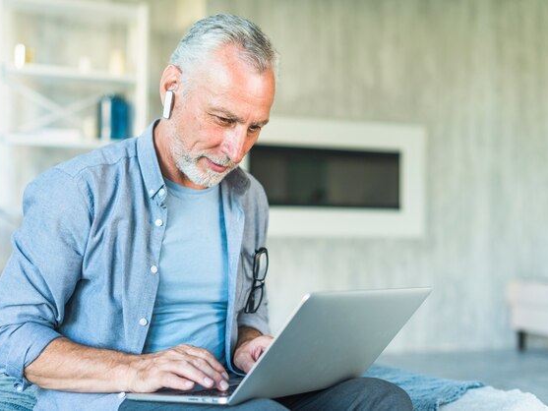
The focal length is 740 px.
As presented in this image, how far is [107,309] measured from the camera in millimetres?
1313

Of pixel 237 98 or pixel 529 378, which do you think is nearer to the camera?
pixel 237 98

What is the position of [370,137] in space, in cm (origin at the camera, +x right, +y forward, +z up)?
(66, 507, 47)

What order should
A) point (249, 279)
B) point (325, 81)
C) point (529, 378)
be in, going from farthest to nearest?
point (325, 81)
point (529, 378)
point (249, 279)

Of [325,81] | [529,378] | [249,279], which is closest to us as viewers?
[249,279]

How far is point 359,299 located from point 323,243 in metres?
3.83

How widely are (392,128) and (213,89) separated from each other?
3.92 meters

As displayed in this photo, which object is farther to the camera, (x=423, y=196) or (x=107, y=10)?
(x=423, y=196)

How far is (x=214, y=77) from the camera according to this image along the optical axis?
1.33 meters

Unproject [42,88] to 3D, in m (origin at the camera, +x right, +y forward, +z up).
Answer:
(-1.42, 4.56, 0.72)

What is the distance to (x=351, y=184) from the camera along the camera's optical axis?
199 inches

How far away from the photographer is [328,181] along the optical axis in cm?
500

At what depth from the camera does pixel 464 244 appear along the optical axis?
5381 mm

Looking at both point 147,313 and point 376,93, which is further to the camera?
point 376,93

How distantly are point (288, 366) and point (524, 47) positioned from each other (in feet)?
16.5

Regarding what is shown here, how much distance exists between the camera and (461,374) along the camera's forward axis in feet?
13.8

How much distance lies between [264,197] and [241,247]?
0.60 feet

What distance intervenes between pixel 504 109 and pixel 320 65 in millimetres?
1523

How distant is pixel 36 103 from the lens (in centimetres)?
453

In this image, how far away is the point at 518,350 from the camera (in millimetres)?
5355

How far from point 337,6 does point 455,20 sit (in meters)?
0.93

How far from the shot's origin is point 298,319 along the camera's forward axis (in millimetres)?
1081

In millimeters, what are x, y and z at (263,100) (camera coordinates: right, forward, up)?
(-20, 1340, 189)
